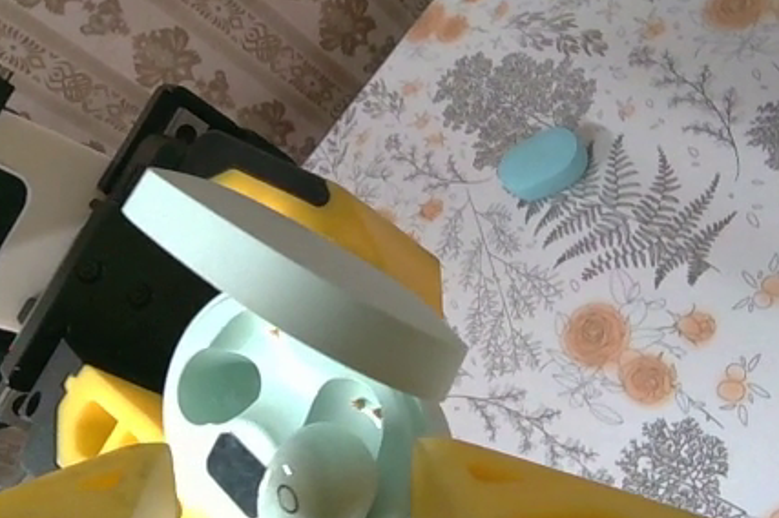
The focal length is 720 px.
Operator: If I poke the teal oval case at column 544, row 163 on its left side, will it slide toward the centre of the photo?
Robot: No
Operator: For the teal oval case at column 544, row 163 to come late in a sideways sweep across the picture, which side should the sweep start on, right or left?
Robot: Left
